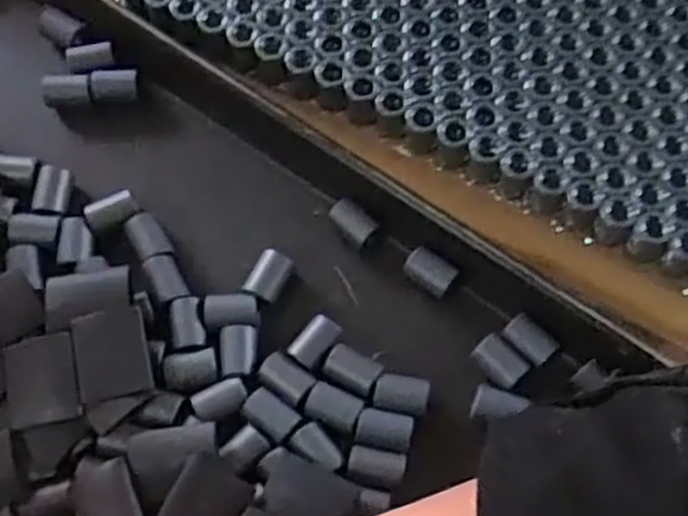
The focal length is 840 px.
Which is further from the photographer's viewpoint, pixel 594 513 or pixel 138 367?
pixel 138 367

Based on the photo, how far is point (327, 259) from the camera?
13.51 inches

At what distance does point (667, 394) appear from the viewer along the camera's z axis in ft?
0.787

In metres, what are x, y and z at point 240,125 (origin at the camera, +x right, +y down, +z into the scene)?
(-0.044, -0.057, 0.361)

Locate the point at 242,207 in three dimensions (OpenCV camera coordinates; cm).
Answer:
(-4.2, -2.1, 35.2)

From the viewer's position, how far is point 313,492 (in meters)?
0.293

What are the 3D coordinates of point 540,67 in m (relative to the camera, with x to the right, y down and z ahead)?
(0.081, -0.079, 0.345)

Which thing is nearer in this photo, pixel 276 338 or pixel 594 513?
pixel 594 513

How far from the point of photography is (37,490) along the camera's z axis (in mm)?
303

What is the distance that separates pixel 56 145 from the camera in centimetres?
36.7

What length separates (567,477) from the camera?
22.4 cm

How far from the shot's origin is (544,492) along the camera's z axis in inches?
8.74

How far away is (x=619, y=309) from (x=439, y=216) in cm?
8.1

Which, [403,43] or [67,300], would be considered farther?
[403,43]

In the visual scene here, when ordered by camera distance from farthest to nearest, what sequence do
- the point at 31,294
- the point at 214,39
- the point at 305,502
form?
the point at 214,39 > the point at 31,294 > the point at 305,502

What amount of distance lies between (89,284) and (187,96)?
9.7 cm

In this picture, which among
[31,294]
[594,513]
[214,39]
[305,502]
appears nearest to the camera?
[594,513]

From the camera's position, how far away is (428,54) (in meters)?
0.350

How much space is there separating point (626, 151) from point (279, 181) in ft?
0.466

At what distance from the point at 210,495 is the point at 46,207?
0.138m

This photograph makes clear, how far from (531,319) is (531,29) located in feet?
0.408

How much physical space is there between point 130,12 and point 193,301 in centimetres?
13.2

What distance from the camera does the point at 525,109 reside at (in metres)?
0.338
